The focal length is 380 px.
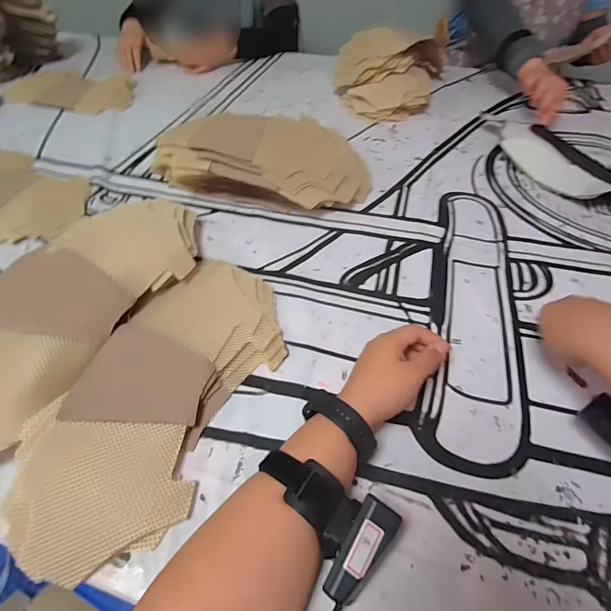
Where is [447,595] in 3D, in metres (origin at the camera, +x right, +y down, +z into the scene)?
(0.109, 0.219, 0.321)

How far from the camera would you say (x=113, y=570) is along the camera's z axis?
33.8 cm

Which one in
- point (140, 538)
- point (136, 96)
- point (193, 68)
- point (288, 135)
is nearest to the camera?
point (140, 538)

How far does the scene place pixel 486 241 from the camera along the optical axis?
1.822ft

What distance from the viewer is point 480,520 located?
34.9 centimetres

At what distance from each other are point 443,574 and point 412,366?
0.159 metres

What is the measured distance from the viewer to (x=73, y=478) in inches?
14.07

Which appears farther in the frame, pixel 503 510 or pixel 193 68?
pixel 193 68

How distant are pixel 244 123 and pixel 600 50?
0.929m

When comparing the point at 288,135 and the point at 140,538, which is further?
the point at 288,135

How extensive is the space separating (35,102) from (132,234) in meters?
0.707

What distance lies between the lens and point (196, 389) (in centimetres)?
40.8

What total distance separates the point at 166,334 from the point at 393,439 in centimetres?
26.4

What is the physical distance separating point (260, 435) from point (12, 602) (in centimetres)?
105.4

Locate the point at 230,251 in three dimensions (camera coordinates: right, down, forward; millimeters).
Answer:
(-111, -81, 559)

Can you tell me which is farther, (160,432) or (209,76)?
(209,76)

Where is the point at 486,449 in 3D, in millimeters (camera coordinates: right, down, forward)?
(172, 133, 381)

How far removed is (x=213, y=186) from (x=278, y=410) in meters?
0.393

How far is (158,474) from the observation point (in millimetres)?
364

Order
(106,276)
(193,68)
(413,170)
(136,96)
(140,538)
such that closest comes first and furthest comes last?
(140,538), (106,276), (413,170), (136,96), (193,68)

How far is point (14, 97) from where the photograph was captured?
917 mm

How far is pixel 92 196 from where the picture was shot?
64.8cm

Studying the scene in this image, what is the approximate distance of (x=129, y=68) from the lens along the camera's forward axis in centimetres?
101.3
